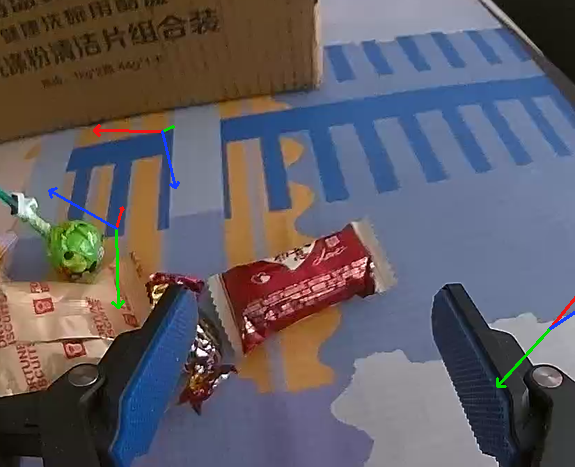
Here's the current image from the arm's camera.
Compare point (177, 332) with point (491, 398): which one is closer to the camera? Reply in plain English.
Point (491, 398) is closer.

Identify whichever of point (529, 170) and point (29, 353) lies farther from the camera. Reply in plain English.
That's point (529, 170).

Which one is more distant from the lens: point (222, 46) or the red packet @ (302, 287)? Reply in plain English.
Point (222, 46).

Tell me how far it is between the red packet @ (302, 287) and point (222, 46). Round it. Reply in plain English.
About 0.12 meters, straight-line.

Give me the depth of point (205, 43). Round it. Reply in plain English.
It's 0.18 meters away.

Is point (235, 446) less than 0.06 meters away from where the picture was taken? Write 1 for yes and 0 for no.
0

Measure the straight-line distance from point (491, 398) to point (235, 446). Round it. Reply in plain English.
About 0.09 meters, straight-line.

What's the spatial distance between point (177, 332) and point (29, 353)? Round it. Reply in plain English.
0.05 meters or so.

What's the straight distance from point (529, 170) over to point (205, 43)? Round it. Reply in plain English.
Looks like 0.16 meters.

